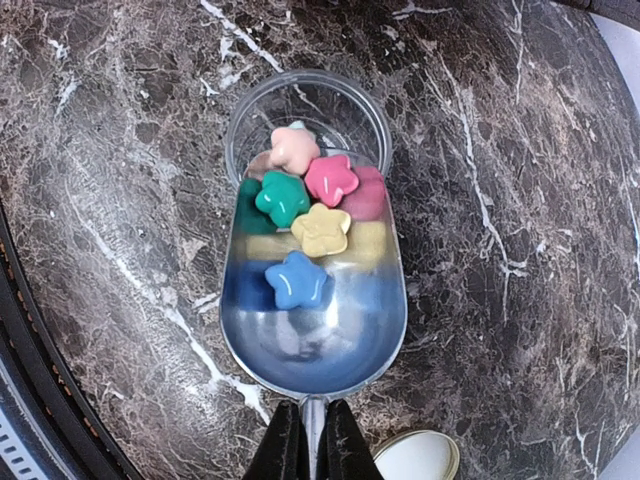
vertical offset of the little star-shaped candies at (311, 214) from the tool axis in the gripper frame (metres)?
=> up: 0.040 m
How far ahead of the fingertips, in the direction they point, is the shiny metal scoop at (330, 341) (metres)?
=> 0.020 m
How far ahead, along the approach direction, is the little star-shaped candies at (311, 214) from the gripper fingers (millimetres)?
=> 61 mm
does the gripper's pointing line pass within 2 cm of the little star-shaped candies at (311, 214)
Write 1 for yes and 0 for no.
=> 0
